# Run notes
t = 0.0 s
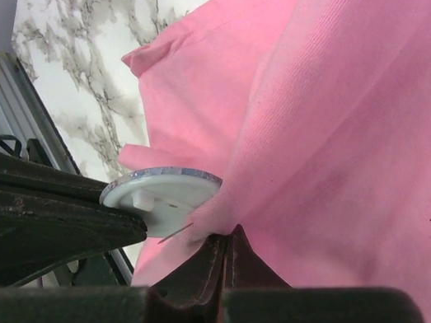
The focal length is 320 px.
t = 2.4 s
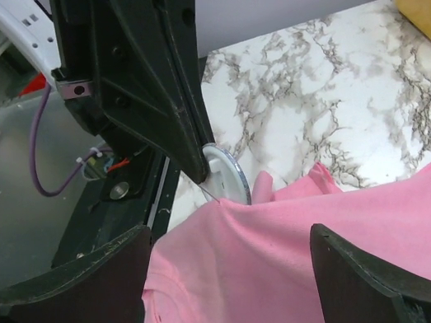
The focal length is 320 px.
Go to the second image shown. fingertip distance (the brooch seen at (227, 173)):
2.7 centimeters
